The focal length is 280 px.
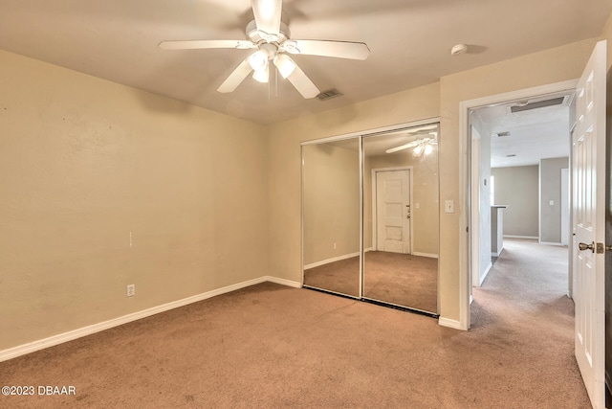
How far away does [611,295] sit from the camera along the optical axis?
1803 millimetres

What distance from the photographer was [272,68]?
2643 mm

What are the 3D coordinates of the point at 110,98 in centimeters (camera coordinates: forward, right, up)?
(282, -197, 107)

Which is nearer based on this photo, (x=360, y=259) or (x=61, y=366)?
(x=61, y=366)

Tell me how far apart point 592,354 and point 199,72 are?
3590mm

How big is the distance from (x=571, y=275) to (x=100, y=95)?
5.89 metres

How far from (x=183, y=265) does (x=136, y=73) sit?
213 centimetres

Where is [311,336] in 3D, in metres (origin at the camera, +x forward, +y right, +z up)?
(2.59, 0.05, -1.22)

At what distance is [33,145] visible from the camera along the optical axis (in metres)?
2.40

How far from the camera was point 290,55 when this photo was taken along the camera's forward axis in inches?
93.0

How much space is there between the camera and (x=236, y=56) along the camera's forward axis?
2354 millimetres

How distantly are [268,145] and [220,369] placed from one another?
3.25m

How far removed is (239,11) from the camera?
1.81 meters

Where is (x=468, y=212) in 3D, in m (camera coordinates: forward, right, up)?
(2.71, 1.57, -0.07)

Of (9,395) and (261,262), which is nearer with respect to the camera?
(9,395)

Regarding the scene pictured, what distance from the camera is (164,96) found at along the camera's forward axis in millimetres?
3230

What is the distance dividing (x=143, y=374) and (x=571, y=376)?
3050 millimetres

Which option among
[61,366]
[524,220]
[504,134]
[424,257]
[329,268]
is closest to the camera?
[61,366]

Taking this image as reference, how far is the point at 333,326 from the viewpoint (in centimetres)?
281

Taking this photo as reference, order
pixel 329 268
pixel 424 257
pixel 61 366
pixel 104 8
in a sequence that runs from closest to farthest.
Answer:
pixel 104 8 < pixel 61 366 < pixel 424 257 < pixel 329 268

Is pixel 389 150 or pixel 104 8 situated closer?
pixel 104 8

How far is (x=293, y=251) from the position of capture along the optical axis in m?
4.24

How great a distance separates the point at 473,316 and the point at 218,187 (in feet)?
11.2
